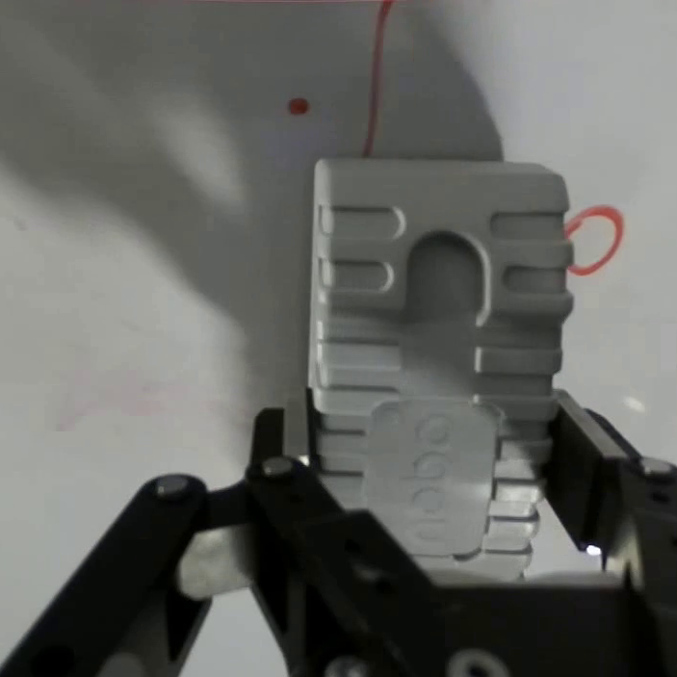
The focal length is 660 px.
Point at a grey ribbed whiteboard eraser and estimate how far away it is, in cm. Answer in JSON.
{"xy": [441, 299], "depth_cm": 14.5}
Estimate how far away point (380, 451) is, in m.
0.150
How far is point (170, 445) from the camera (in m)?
0.222
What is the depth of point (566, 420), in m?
0.148
